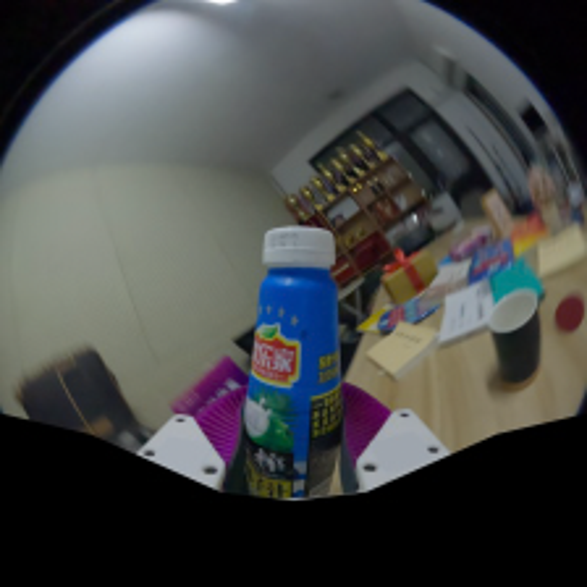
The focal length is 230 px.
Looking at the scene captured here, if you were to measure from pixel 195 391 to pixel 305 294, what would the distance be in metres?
1.452

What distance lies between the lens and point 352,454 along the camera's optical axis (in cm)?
6.8

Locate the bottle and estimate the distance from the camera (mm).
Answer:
(294,355), 90 mm

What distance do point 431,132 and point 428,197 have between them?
1.108 meters

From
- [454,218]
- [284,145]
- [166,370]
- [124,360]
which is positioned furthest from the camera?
[284,145]

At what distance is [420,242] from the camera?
7.656 feet

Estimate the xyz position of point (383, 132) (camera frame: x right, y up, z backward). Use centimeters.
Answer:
(133.5, 240.0, -260.3)

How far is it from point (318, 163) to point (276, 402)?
3.720 metres

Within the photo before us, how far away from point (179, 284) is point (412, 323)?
156.1 centimetres

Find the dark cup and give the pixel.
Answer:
(514, 310)

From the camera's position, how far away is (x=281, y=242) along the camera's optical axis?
9.5cm

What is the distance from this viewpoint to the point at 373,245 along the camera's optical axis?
10.056 ft

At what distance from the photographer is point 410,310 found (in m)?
0.661

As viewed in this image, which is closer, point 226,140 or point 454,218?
point 226,140

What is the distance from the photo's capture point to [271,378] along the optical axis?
92 mm

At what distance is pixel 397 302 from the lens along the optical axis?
784 millimetres

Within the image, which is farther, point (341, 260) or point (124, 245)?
point (341, 260)

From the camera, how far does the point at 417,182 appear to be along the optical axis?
266.4 cm

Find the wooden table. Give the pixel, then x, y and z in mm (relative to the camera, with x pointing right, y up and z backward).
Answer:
(459, 381), at (264, -142, -272)

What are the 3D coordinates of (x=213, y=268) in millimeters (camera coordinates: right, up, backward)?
(-701, 203, -1882)
